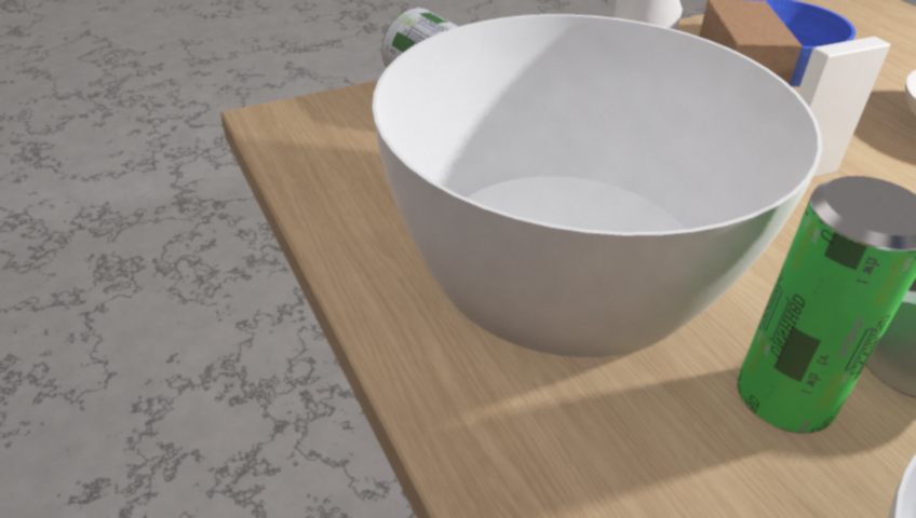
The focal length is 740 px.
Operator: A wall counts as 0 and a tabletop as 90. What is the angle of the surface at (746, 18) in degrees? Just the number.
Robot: 90
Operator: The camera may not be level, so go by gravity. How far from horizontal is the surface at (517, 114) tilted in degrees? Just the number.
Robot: 71
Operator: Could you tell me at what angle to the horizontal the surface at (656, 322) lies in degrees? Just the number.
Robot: 70
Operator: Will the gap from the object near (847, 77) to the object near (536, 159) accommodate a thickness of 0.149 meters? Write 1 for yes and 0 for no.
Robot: 0
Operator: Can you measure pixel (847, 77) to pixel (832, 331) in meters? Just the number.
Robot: 0.266
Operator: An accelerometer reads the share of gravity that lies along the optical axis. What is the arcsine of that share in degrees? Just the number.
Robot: 40
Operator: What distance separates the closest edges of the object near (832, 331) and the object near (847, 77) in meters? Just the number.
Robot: 0.195
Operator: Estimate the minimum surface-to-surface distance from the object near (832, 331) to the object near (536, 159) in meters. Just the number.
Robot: 0.009
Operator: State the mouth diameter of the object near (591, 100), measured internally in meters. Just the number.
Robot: 0.246
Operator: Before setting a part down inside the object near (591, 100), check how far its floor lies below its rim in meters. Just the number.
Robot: 0.113
